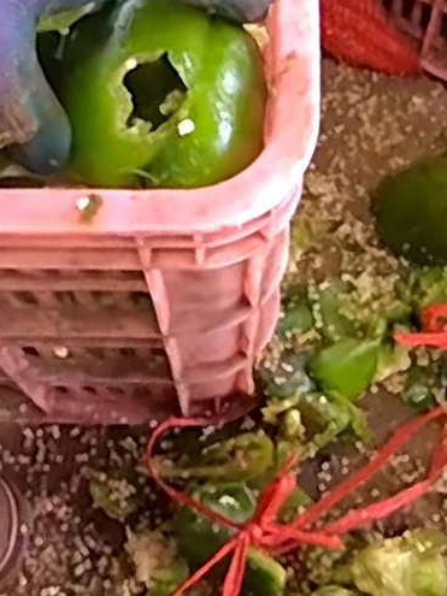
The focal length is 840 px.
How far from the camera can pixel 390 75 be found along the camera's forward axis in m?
0.62

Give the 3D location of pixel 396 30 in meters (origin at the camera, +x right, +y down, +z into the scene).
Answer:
(0.128, -0.197, 0.606)

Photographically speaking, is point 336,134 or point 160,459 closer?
point 160,459

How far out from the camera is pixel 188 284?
1.088 ft

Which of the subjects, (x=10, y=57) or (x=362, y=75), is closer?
(x=10, y=57)

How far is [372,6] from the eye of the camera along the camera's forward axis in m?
0.60

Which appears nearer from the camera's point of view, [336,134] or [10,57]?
[10,57]

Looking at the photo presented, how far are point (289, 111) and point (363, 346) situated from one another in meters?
0.27

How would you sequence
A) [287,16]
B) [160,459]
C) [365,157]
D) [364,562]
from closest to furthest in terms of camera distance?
[287,16] → [364,562] → [160,459] → [365,157]

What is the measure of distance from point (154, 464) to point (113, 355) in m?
0.10

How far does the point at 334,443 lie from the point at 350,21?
0.31 metres

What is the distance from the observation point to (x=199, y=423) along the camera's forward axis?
0.51m

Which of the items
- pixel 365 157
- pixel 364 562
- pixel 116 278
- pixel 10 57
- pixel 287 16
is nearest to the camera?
pixel 10 57

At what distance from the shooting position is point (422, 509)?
500mm

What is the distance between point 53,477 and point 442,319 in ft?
0.83

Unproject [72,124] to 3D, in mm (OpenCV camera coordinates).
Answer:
(-49, -57, 273)

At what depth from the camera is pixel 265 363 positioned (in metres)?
0.51

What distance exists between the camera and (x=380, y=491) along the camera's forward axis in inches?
19.76

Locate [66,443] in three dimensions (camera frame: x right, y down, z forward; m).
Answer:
(-0.096, 0.090, 0.524)

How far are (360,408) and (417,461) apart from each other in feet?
0.15

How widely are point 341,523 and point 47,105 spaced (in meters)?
0.32

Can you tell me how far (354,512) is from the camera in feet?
1.59

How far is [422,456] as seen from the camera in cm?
51.2
